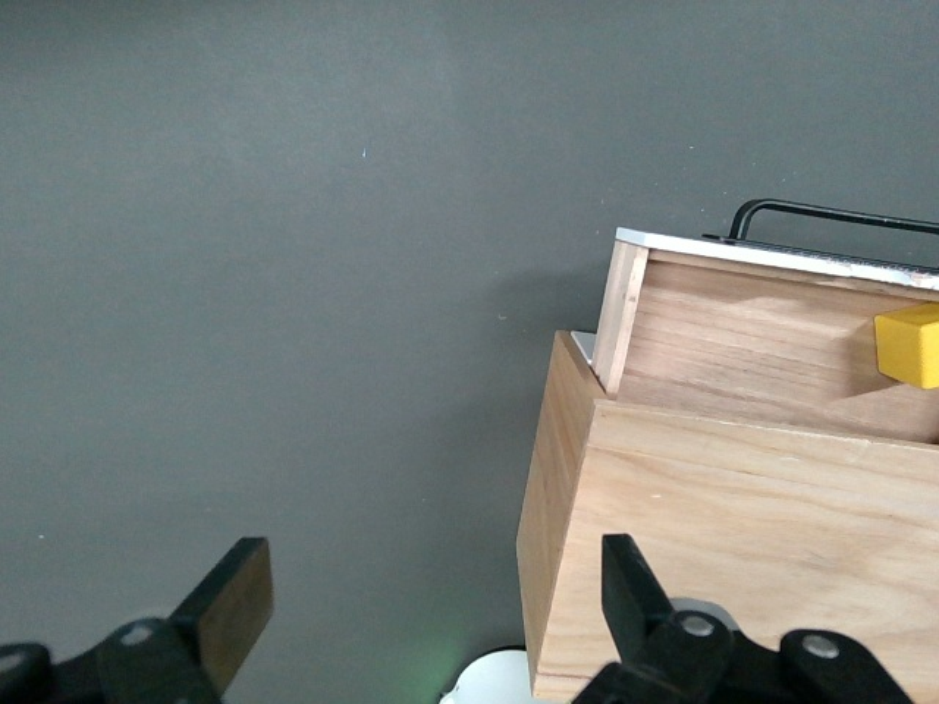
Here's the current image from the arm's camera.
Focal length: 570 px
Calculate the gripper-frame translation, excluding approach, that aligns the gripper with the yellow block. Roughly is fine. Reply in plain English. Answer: Jog 33 cm to the right and 6 cm up.
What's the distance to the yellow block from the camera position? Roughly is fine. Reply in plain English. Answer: Approximately 42 cm.
